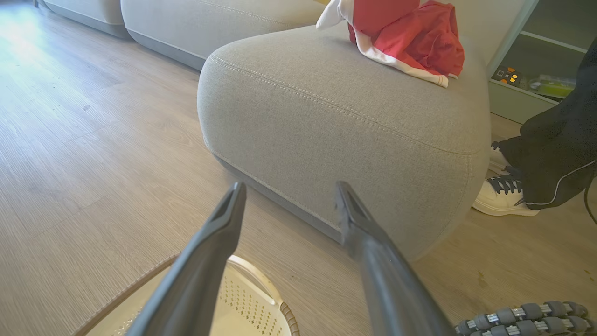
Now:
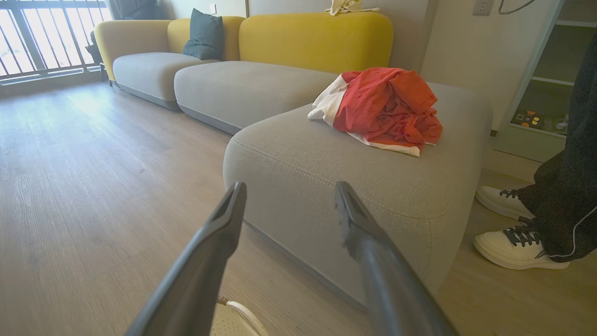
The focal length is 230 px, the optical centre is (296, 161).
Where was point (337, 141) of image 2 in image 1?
[351, 62]
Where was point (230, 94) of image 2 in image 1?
[196, 16]
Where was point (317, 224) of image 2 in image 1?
[327, 163]
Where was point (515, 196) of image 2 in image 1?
[496, 147]
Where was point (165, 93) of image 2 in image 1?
[110, 15]
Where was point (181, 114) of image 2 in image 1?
[132, 43]
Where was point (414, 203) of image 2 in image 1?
[453, 136]
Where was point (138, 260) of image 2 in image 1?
[93, 212]
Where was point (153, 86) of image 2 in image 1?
[93, 5]
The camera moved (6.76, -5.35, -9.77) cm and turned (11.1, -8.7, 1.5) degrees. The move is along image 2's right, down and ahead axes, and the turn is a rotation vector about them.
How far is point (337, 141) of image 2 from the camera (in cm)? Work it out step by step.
In image 1: (351, 62)
Lens distortion: small
Corrected for the turn = (351, 62) rotated by (-11.1, 8.7, -1.5) degrees = (383, 106)
Shift in x = 383 − 337 = 46 px
Pixels from centre = 383 − 296 = 87 px
Depth = (focal length × move right − pixels from centre × move ahead) / shift = (230 × 6.76 − 87 × (-9.77)) / 46 = (1554.8 − (-849.99)) / 46 = 2404.79 / 46 = 52.3 cm
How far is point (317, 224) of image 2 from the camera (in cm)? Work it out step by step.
In image 1: (327, 163)
Lens distortion: small
Corrected for the turn = (327, 163) rotated by (-11.1, 8.7, -1.5) degrees = (365, 208)
Shift in x = 365 − 317 = 48 px
Pixels from centre = 365 − 296 = 69 px
Depth = (focal length × move right − pixels from centre × move ahead) / shift = (230 × 6.76 − 69 × (-9.77)) / 48 = (1554.8 − (-674.13)) / 48 = 2228.93 / 48 = 46.4 cm
